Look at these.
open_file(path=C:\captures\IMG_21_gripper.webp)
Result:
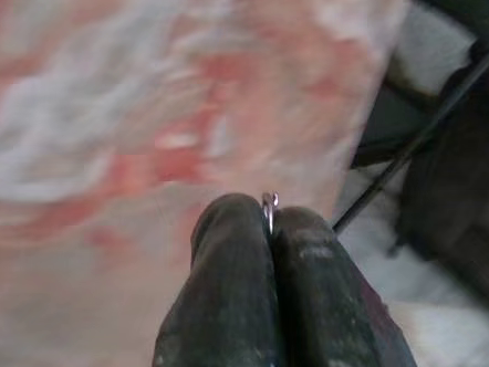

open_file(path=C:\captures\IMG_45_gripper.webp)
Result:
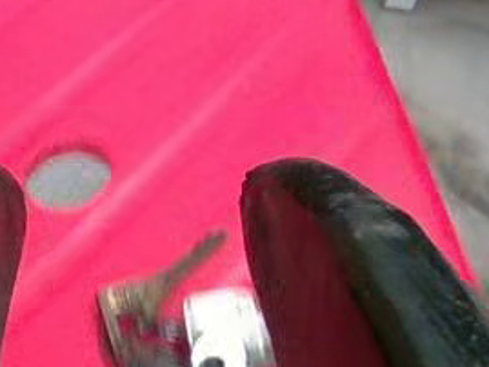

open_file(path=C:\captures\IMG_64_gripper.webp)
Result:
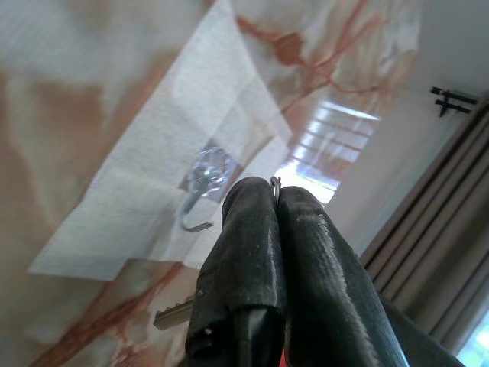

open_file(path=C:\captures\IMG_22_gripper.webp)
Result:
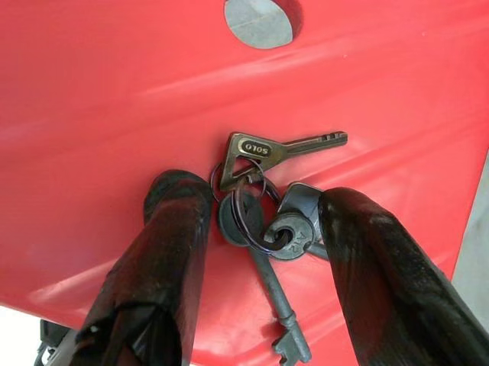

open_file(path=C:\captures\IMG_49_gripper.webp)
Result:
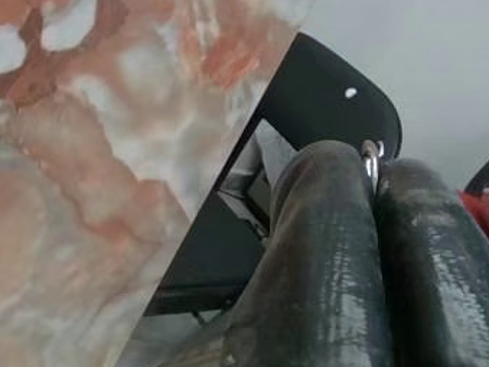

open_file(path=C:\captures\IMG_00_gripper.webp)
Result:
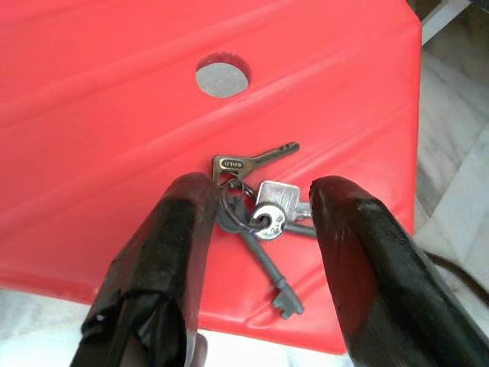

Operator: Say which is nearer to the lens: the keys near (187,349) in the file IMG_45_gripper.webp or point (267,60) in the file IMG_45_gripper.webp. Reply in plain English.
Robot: The keys near (187,349) in the file IMG_45_gripper.webp is in front.
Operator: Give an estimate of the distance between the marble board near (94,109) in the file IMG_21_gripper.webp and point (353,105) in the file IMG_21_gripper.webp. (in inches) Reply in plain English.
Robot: Around 8.4 inches.
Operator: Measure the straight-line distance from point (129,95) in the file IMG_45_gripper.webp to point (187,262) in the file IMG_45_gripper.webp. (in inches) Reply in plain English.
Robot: Close to 3.3 inches.
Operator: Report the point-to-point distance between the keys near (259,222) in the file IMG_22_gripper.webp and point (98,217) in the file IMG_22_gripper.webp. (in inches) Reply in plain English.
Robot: Straight line: 2.1 inches.
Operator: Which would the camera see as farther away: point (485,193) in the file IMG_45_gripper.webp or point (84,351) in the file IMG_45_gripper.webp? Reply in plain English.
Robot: Point (485,193) in the file IMG_45_gripper.webp is the more distant one.
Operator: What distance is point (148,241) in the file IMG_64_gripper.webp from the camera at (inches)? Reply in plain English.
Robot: 5.1 inches, roughly.
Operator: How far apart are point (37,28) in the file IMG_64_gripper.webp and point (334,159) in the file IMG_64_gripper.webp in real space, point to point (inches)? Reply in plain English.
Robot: Just about 9.6 inches.
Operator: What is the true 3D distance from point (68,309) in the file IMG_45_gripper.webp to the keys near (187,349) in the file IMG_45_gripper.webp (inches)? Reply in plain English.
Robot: Just about 1.6 inches.
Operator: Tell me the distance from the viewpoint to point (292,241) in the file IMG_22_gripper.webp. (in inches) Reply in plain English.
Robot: 4.3 inches, roughly.
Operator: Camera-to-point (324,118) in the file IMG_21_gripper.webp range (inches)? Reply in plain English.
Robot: Its depth is about 13.7 inches.
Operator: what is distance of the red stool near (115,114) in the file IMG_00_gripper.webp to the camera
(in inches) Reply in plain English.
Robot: It's 5.9 inches away.
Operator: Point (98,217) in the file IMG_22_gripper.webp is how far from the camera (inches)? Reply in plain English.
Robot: The depth is 3.9 inches.
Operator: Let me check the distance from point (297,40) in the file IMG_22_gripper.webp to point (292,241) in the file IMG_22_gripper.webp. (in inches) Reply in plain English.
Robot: Roughly 3.0 inches.
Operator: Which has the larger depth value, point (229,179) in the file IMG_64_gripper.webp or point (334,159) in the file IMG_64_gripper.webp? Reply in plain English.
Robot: Point (334,159) in the file IMG_64_gripper.webp, by depth.
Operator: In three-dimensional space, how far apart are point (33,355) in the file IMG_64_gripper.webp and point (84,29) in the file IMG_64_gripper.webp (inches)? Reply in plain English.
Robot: About 4.4 inches, straight-line.
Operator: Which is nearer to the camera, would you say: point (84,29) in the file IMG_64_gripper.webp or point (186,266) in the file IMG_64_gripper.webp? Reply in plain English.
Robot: That would be point (84,29) in the file IMG_64_gripper.webp.
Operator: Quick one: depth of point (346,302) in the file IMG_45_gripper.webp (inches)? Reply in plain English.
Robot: 2.8 inches, roughly.
